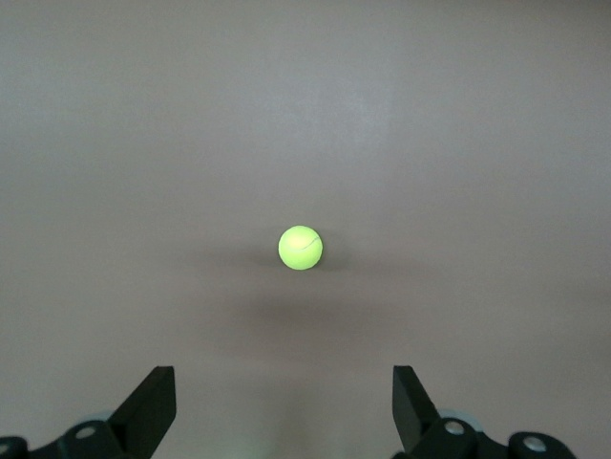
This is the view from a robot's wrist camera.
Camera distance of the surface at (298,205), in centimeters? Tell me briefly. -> From the viewpoint of this photo, the surface at (298,205) is 57.5 cm away.
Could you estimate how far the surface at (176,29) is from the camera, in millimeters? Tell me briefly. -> From the lens, the surface at (176,29) is about 536 mm away.
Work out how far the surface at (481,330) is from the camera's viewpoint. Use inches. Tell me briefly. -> Looking through the camera, the surface at (481,330) is about 23.5 in away.
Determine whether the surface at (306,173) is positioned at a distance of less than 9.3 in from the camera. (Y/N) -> N
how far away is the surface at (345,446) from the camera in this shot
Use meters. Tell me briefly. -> The range from the camera to the surface at (345,446) is 0.651 m.
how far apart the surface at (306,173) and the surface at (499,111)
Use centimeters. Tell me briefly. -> The Euclidean distance from the surface at (306,173) to the surface at (499,111) measures 29.5 cm.
